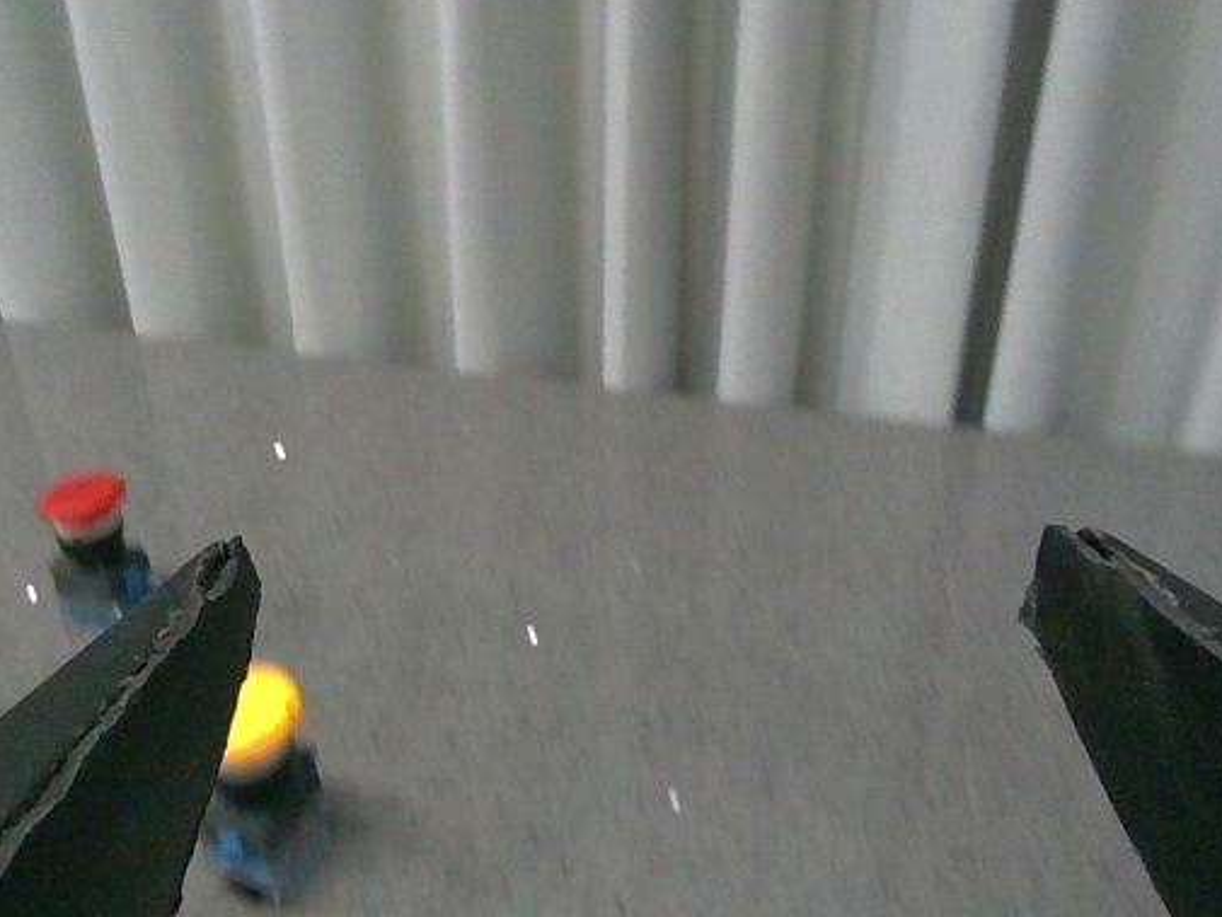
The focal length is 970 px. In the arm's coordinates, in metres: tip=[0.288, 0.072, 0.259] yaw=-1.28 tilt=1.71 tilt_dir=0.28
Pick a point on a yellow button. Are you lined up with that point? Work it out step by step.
Yellow button: at (264, 785)
Going straight down, the gripper lands: below the picture
Error right in the picture ~ -0.102 m
Error up in the picture ~ 0.144 m
Picture right, in the arm's axes = (cos(yaw), sin(yaw)) = (cos(-1.28), sin(-1.28)) = (0.287, -0.958)
Picture up, in the arm's axes = (-sin(yaw), cos(yaw)) = (0.958, 0.287)
Move = error right * picture right + error up * picture up = -0.102 * (0.287, -0.958) + 0.144 * (0.958, 0.287) = (0.109, 0.139) m
Goal = tip + move = (0.288, 0.072) + (0.109, 0.139) = (0.397, 0.211) m
Distance to move = sqrt(0.109**2 + 0.139**2) = 0.177 m
Lined up (within 0.02 m)? 0.177 >= 0.02, so no
